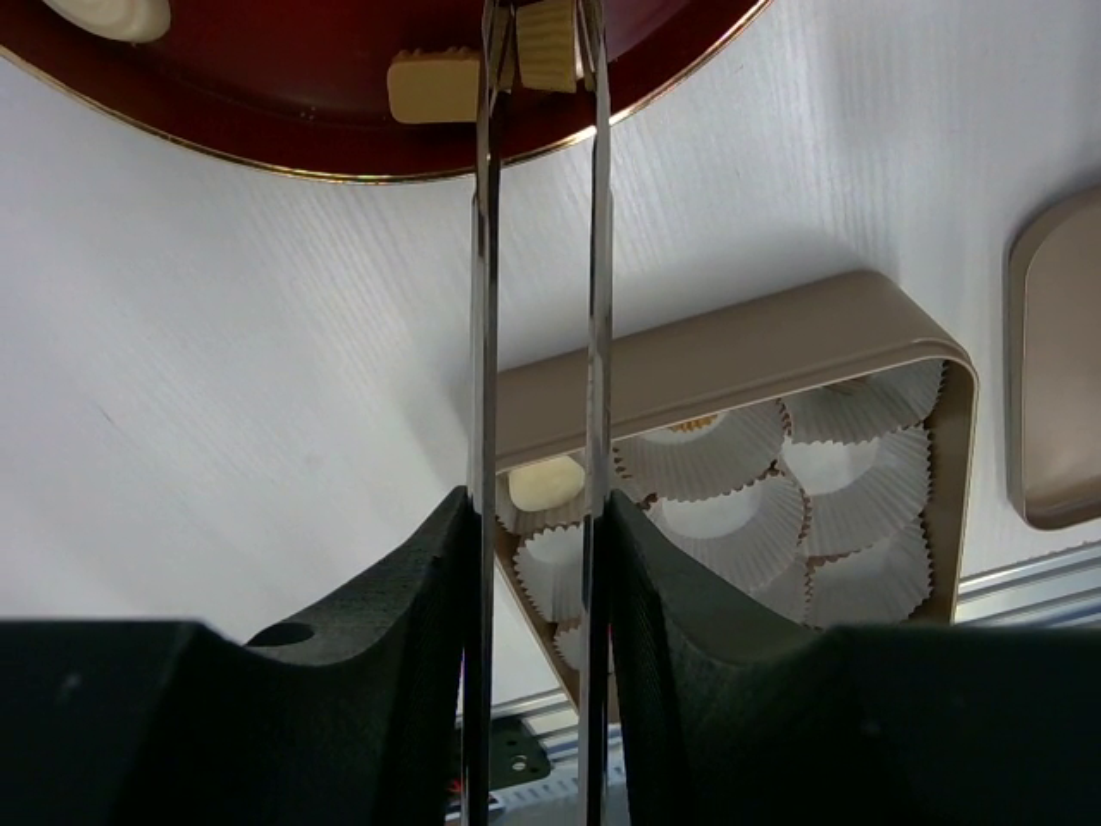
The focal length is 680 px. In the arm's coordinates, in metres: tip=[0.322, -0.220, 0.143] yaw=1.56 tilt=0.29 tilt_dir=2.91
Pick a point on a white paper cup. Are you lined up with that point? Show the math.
White paper cup: pixel (878, 584)
Going straight down, the gripper lands at: (518, 273)
Offset right in the image ~ 0.180 m
Offset up in the image ~ -0.164 m
Image right, in the arm's axes = (cos(yaw), sin(yaw)) = (cos(1.56), sin(1.56)) = (0.011, 1.000)
Image up, in the arm's axes = (-sin(yaw), cos(yaw)) = (-1.000, 0.011)
Move = offset right * image right + offset up * image up = 0.180 * (0.011, 1.000) + (-0.164) * (-1.000, 0.011) = (0.166, 0.178) m
Target = tip + move = (0.322, -0.220) + (0.166, 0.178) = (0.488, -0.042) m
Distance to move = sqrt(0.166**2 + 0.178**2) = 0.243 m
Lined up (within 0.02 m)? 0.243 >= 0.02, so no
